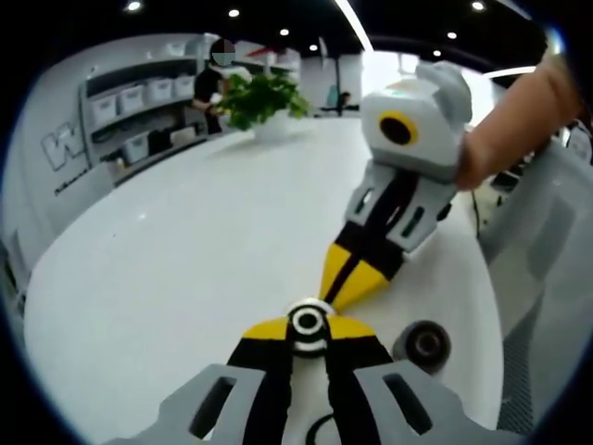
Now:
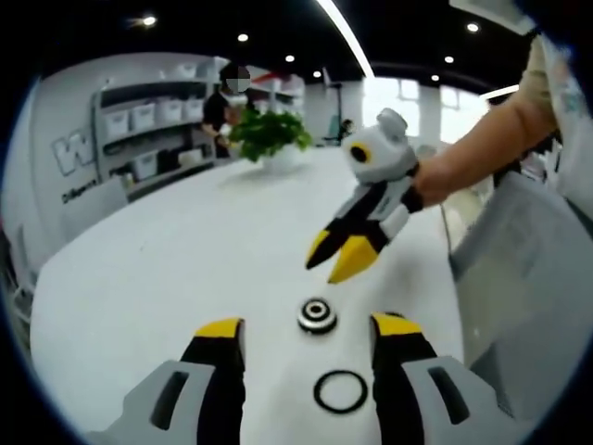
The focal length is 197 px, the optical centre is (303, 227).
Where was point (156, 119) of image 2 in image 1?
[144, 100]
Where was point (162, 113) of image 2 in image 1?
[151, 94]
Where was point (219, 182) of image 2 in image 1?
[207, 155]
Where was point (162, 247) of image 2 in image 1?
[135, 231]
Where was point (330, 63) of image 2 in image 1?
[327, 36]
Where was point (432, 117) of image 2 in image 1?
hidden
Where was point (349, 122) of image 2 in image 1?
[348, 95]
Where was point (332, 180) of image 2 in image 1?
[331, 146]
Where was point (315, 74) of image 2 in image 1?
[311, 48]
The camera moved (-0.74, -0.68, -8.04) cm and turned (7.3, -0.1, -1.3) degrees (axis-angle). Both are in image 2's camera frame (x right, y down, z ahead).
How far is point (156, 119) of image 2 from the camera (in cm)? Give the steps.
Match in image 1: (144, 100)
Lens distortion: too large to triangulate
Depth ≈ 138.8 cm
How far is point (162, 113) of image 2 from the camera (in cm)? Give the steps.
Match in image 1: (151, 94)
Lens distortion: too large to triangulate
Depth ≈ 136.6 cm
